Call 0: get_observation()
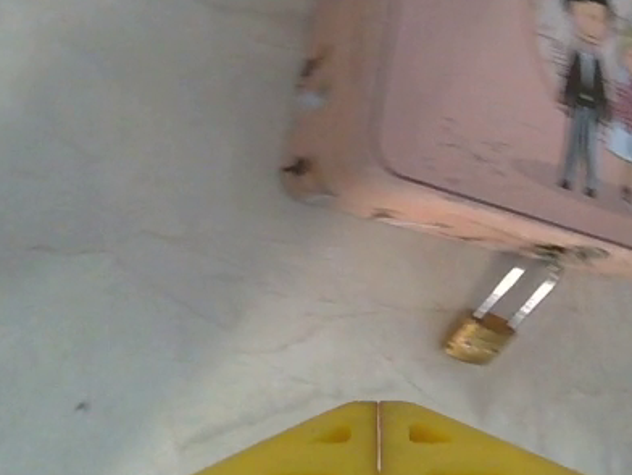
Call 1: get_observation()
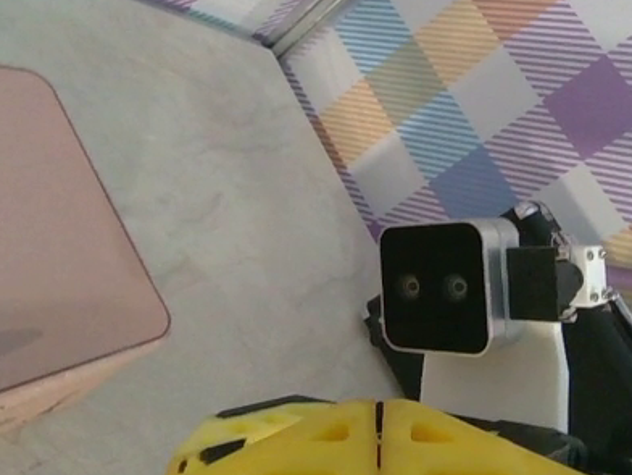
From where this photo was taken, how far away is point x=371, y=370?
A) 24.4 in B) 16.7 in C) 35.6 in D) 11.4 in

A

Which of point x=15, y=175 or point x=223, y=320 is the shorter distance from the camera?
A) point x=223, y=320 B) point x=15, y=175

B

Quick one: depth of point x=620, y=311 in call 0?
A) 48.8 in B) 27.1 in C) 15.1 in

C

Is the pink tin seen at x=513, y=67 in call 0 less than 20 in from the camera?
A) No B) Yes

B

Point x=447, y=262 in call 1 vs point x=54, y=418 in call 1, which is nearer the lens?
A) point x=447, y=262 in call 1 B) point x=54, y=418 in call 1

A

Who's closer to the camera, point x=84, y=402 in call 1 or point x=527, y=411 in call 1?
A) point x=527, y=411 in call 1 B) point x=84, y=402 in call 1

A

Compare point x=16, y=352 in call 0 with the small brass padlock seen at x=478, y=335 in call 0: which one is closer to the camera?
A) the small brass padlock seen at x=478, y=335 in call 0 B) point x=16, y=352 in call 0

B

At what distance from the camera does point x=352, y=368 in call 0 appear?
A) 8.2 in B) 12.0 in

B

